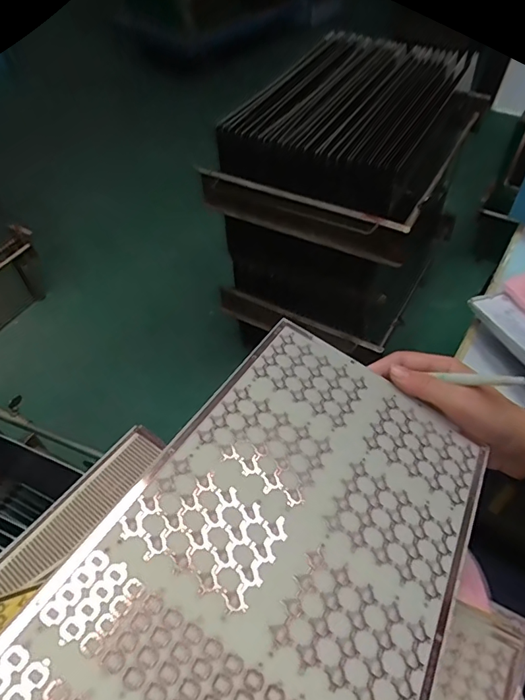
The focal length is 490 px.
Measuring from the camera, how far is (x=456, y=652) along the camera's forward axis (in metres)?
0.43

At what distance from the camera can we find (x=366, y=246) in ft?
2.76

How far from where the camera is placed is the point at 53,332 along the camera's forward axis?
4.737 feet

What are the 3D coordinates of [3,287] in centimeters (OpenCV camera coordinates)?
(-72.4, -17.4, 136.9)

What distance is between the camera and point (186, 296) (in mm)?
1504

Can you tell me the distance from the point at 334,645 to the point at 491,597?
0.30 meters

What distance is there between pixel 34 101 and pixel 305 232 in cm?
135.7

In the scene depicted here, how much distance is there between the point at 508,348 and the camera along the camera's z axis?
62.1cm

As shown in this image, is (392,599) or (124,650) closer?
(124,650)

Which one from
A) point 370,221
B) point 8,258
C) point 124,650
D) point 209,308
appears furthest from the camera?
point 209,308

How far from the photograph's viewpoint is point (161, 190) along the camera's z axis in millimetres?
1889

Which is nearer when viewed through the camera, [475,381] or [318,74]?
[475,381]

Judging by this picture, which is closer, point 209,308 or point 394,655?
point 394,655

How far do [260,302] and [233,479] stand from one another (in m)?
0.85

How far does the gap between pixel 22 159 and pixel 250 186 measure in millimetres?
1247

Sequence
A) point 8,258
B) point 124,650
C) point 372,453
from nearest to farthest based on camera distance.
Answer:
point 124,650
point 372,453
point 8,258

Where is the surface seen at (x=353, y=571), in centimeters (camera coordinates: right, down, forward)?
(5.0, 12.3, 27.1)

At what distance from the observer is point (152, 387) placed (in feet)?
4.94

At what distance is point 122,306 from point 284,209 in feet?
2.54

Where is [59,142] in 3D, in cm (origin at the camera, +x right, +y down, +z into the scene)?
(-74.3, -76.0, 178.7)

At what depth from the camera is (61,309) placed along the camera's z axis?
1.44 meters

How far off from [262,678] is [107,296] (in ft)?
4.50

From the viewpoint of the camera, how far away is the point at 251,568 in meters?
0.26
